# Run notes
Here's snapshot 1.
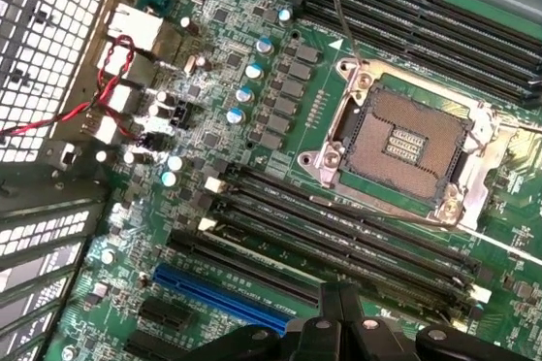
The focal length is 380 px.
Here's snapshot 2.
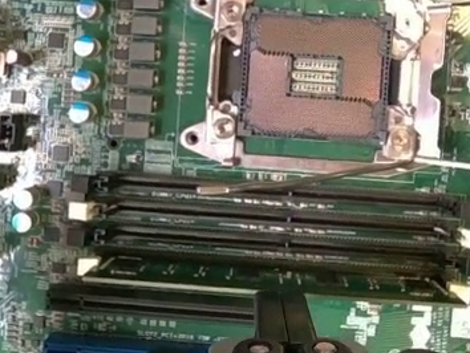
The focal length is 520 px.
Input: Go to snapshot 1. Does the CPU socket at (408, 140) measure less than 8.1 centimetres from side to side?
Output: Yes.
